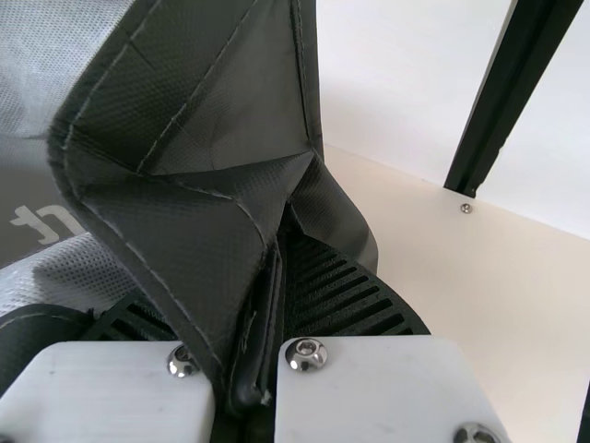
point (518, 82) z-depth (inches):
12.3
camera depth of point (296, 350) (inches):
2.6
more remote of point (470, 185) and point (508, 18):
point (470, 185)
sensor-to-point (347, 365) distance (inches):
2.5
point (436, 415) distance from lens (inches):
2.2
